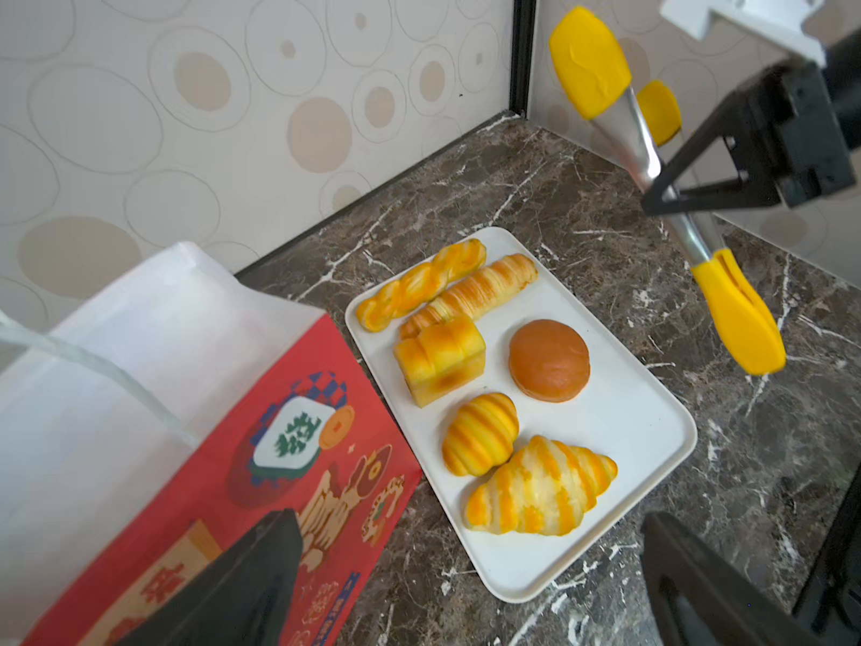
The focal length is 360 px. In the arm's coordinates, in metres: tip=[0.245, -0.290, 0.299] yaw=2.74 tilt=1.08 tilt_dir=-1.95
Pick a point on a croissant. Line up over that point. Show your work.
Croissant: pixel (540, 494)
Going straight down, the gripper lands at: (487, 573)
Error right in the image ≈ 0.050 m
Error up in the image ≈ 0.054 m
Image right, in the arm's axes = (cos(yaw), sin(yaw)) = (cos(2.74), sin(2.74)) = (-0.920, 0.391)
Image up, in the arm's axes = (-sin(yaw), cos(yaw)) = (-0.391, -0.920)
Move = error right * image right + error up * image up = 0.050 * (-0.920, 0.391) + 0.054 * (-0.391, -0.920) = (-0.067, -0.030) m
Goal = tip + move = (0.245, -0.290) + (-0.067, -0.030) = (0.178, -0.320) m
Distance to move = sqrt((-0.067)^2 + (-0.030)^2) = 0.073 m
Lined up before the move (within 0.02 m)? 0.073 >= 0.02, so no
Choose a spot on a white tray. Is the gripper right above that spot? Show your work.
White tray: pixel (626, 418)
Going straight down, the gripper lands at: (487, 573)
Error right in the image ≈ 0.160 m
Error up in the image ≈ 0.134 m
Image right, in the arm's axes = (cos(yaw), sin(yaw)) = (cos(2.74), sin(2.74)) = (-0.920, 0.391)
Image up, in the arm's axes = (-sin(yaw), cos(yaw)) = (-0.391, -0.920)
Move = error right * image right + error up * image up = 0.160 * (-0.920, 0.391) + 0.134 * (-0.391, -0.920) = (-0.200, -0.061) m
Goal = tip + move = (0.245, -0.290) + (-0.200, -0.061) = (0.045, -0.351) m
Distance to move = sqrt((-0.200)^2 + (-0.061)^2) = 0.209 m
Lined up (within 0.02 m)? 0.209 >= 0.02, so no
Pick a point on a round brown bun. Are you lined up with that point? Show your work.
Round brown bun: pixel (550, 369)
Going straight down, the gripper lands at: (487, 573)
Error right in the image ≈ 0.076 m
Error up in the image ≈ 0.171 m
Image right, in the arm's axes = (cos(yaw), sin(yaw)) = (cos(2.74), sin(2.74)) = (-0.920, 0.391)
Image up, in the arm's axes = (-sin(yaw), cos(yaw)) = (-0.391, -0.920)
Move = error right * image right + error up * image up = 0.076 * (-0.920, 0.391) + 0.171 * (-0.391, -0.920) = (-0.137, -0.128) m
Goal = tip + move = (0.245, -0.290) + (-0.137, -0.128) = (0.108, -0.418) m
Distance to move = sqrt((-0.137)^2 + (-0.128)^2) = 0.187 m
Lined up (within 0.02 m)? 0.187 >= 0.02, so no
